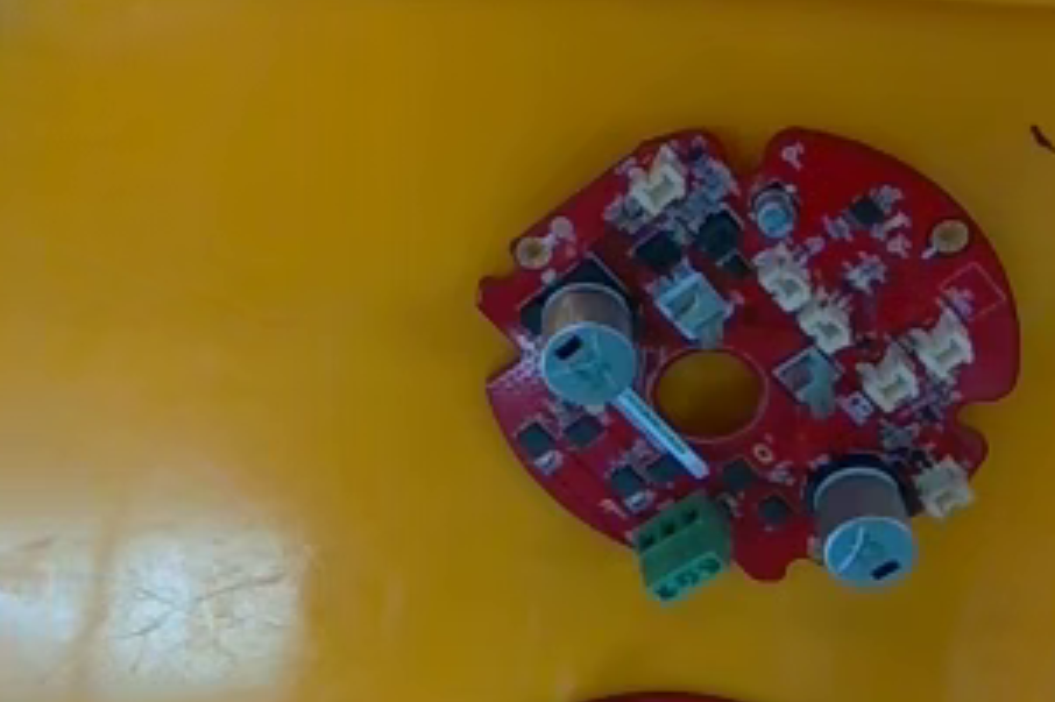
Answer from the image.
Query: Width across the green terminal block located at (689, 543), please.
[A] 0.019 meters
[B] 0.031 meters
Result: [A]
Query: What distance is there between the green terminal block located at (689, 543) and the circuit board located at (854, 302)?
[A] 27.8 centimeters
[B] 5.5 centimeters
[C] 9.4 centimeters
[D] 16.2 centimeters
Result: [B]
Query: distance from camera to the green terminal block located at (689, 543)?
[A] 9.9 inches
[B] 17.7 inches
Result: [A]
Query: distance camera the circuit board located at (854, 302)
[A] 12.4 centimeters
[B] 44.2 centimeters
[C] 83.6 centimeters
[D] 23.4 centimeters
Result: [D]
